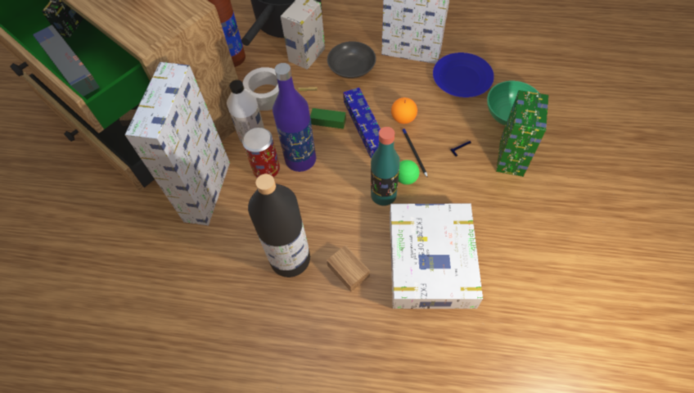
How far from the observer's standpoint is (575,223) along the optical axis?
1.119 metres

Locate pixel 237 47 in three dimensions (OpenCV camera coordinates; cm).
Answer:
(-28.9, -39.5, 135.1)

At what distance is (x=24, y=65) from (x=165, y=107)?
36.9cm

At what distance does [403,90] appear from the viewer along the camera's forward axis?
4.365 ft

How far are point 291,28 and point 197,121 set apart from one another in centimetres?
40.6

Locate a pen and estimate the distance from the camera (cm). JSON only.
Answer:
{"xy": [415, 152], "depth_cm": 122.1}

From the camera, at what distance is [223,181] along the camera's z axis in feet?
3.949

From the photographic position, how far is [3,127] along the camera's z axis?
1316 millimetres

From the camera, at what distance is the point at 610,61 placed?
1355 millimetres

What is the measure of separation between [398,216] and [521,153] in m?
0.308

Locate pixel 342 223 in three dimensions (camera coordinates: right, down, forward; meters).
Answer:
(-0.010, 0.061, 1.140)

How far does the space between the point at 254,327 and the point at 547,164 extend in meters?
0.759

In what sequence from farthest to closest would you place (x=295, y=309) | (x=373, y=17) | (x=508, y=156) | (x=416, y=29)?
(x=373, y=17) → (x=416, y=29) → (x=508, y=156) → (x=295, y=309)

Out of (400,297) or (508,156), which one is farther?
(508,156)

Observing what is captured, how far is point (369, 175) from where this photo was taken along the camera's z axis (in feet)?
3.942

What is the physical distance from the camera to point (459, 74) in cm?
134.5

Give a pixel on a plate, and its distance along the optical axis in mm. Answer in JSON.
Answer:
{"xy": [463, 74], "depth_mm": 1345}

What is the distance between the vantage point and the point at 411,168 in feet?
3.748

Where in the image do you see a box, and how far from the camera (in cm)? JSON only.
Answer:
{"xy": [434, 257], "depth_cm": 102.4}

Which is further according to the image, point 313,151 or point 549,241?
point 313,151

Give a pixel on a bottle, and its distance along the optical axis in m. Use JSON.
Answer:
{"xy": [279, 227], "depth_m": 0.883}
